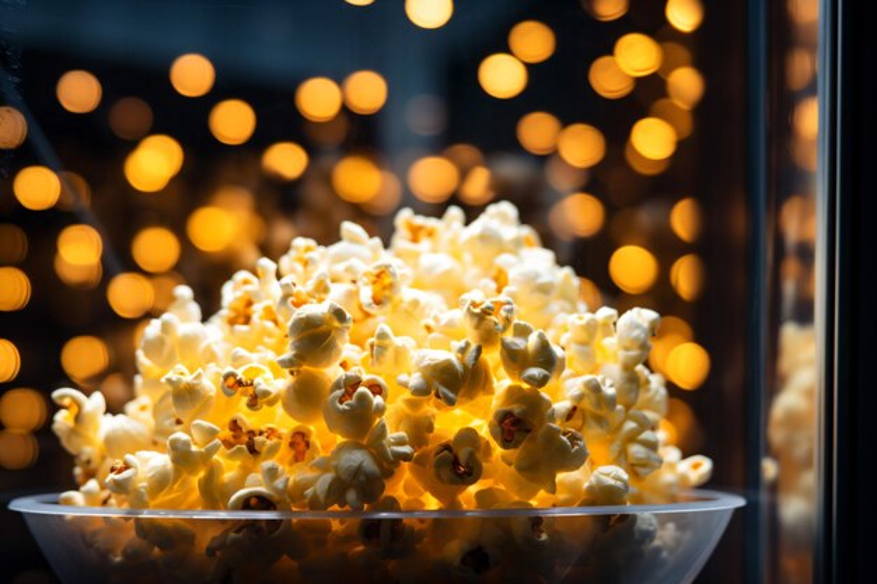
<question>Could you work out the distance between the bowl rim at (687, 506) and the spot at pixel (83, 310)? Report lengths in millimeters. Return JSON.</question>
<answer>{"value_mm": 267}</answer>
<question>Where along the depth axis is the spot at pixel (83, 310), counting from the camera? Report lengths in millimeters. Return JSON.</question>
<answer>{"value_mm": 690}</answer>
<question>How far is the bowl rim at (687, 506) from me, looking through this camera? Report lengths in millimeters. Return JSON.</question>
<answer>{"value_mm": 579}</answer>
